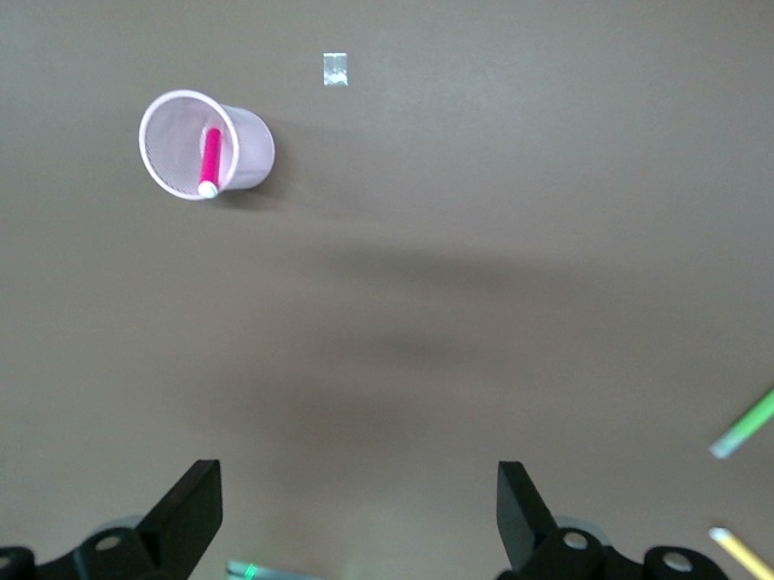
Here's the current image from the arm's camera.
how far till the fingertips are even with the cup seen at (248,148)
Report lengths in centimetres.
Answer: About 28.5 centimetres along the axis.
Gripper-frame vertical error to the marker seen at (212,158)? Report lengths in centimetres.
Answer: The gripper should go 16.2 centimetres up.
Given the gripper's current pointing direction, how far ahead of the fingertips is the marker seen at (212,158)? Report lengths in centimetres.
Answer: 27.1 centimetres ahead.
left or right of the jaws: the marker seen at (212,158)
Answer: Looks like left.
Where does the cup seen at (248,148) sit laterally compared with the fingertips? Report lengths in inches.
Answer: That's 4.8 inches to the left.
